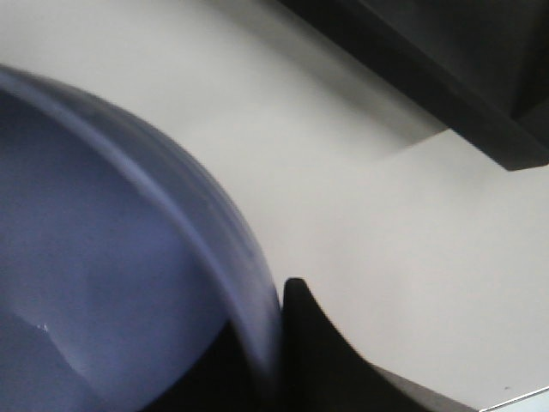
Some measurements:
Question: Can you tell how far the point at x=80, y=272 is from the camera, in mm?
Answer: about 163 millimetres

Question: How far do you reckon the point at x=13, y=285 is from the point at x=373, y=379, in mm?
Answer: about 146 millimetres

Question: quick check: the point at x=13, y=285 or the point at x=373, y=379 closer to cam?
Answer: the point at x=373, y=379

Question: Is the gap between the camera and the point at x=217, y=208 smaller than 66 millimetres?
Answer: nope

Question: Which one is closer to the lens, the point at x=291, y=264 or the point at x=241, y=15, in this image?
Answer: the point at x=241, y=15

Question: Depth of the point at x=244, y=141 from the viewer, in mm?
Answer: about 331 millimetres

